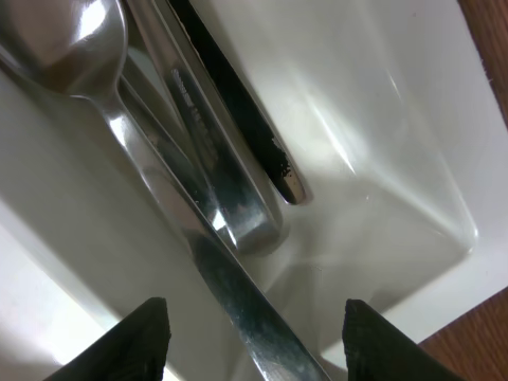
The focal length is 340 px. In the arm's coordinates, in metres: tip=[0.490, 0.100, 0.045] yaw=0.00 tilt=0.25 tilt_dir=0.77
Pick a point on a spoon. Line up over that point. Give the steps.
Spoon: pixel (56, 38)
Going straight down, the gripper lands at: (246, 298)
Error right in the image ~ -0.049 m
Error up in the image ~ 0.073 m
Image right, in the arm's axes = (cos(yaw), sin(yaw)) = (cos(0.00), sin(0.00)) = (1.000, 0.000)
Image up, in the arm's axes = (-sin(yaw), cos(yaw)) = (0.000, 1.000)
Move = error right * image right + error up * image up = -0.049 * (1.000, 0.000) + 0.073 * (0.000, 1.000) = (-0.049, 0.073) m
Goal = tip + move = (0.490, 0.100) + (-0.049, 0.073) = (0.441, 0.173) m
Distance to move = sqrt((-0.049)**2 + 0.073**2) = 0.088 m
Lined up before moving (within 0.02 m)? 0.088 >= 0.02, so no
